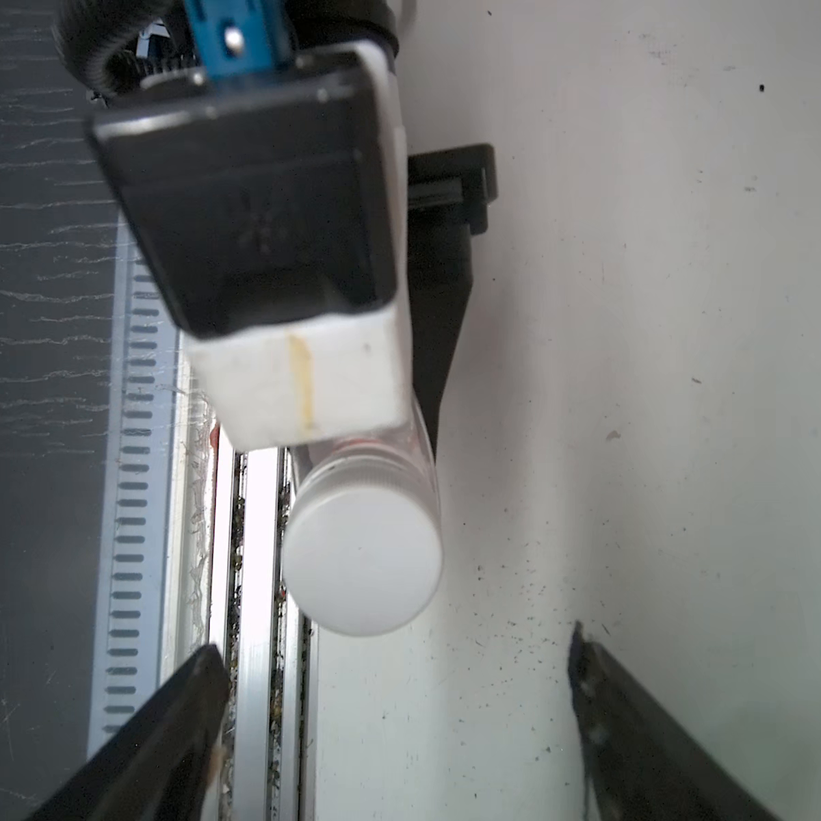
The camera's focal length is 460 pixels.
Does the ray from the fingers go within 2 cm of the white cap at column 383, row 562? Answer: yes
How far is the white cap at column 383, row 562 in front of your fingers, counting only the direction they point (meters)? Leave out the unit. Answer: 0.023
